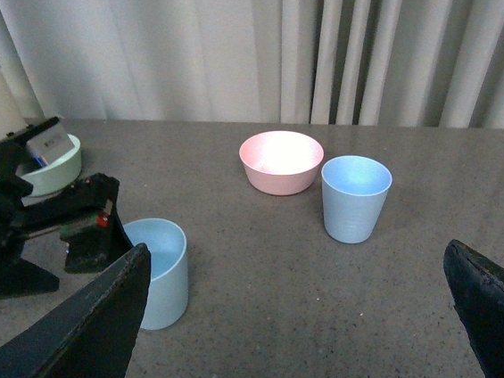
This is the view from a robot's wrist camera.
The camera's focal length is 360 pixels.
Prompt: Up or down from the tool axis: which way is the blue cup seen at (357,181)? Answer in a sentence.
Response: In the gripper's own frame, pointing straight at the blue cup seen at (357,181) requires the gripper to move down.

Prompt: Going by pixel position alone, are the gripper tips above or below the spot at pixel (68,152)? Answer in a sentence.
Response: In the image, the gripper tips are below the spot at pixel (68,152).

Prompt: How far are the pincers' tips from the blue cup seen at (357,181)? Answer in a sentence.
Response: Measured at the fingertips, my distance to the blue cup seen at (357,181) is 0.351 meters.

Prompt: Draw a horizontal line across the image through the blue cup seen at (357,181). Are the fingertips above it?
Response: No.

